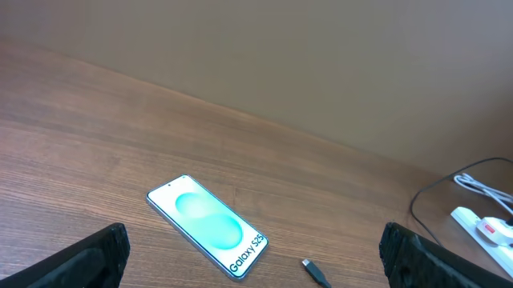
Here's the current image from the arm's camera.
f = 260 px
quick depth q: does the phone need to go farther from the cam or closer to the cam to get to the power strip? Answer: Farther.
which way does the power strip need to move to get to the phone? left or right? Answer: Left.
